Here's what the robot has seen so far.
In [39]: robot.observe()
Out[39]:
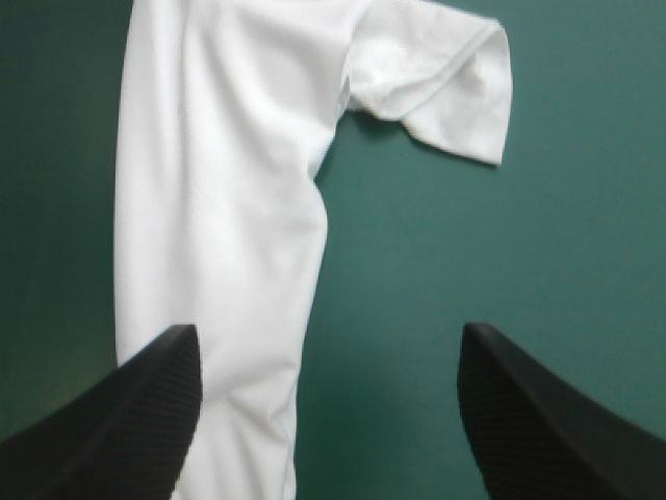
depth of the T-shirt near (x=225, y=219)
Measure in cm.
Looks like 28.1 centimetres.

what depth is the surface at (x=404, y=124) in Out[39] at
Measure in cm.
It's roughly 30.6 centimetres from the lens.

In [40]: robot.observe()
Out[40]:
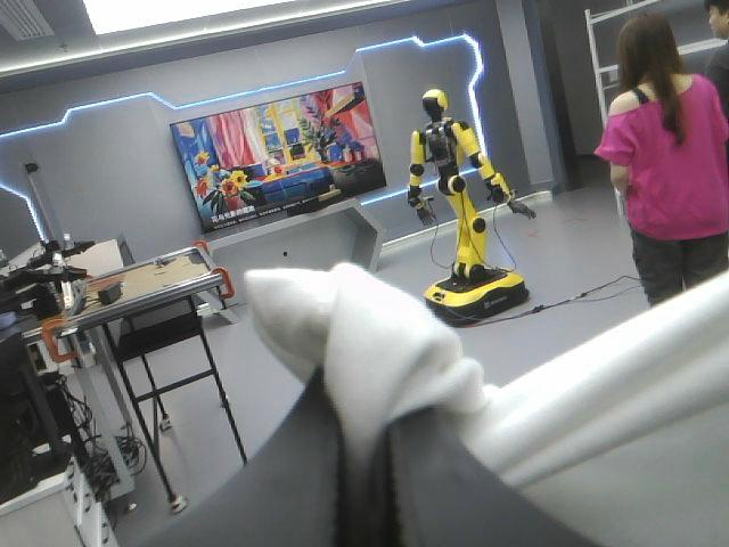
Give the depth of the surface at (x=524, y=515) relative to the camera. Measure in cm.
Estimated at 6.4 centimetres.

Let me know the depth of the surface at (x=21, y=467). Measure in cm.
Maybe 179.3 centimetres.

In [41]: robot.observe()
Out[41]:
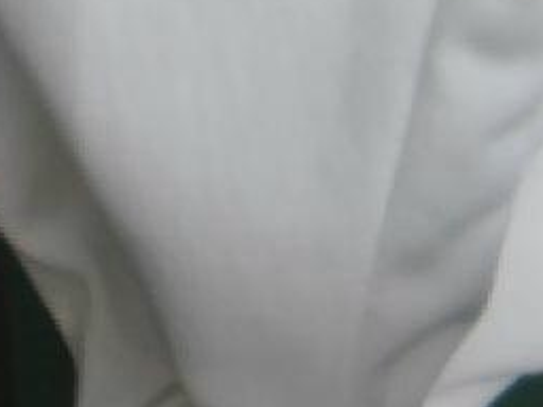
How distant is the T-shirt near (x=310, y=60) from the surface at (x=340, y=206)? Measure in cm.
I get 1.8 centimetres.

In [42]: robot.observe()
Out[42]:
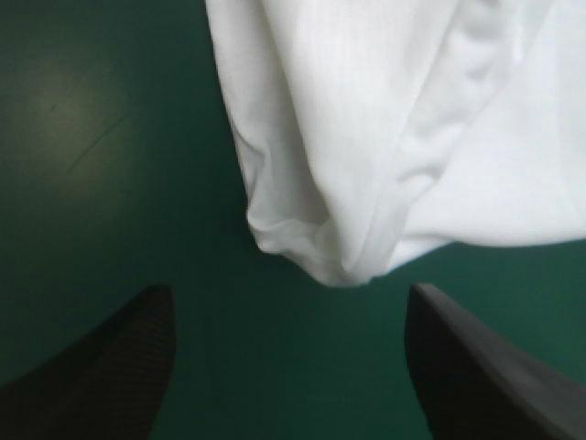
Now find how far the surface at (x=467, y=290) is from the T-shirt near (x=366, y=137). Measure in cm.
Looks like 9.7 centimetres.

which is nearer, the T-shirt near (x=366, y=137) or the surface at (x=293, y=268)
That would be the T-shirt near (x=366, y=137).

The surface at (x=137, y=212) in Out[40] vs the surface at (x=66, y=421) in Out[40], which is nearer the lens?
Looks like the surface at (x=66, y=421) in Out[40].

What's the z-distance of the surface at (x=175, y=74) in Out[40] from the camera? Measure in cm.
I'd estimate 484.9 centimetres.

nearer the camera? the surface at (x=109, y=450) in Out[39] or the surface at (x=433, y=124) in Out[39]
The surface at (x=109, y=450) in Out[39], by the look of it.

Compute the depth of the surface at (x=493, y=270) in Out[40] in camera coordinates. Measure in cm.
379.6 centimetres.

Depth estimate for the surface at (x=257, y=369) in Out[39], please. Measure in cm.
Maybe 25.9 centimetres.

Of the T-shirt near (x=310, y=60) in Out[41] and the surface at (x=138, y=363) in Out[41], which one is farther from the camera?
Looks like the surface at (x=138, y=363) in Out[41].

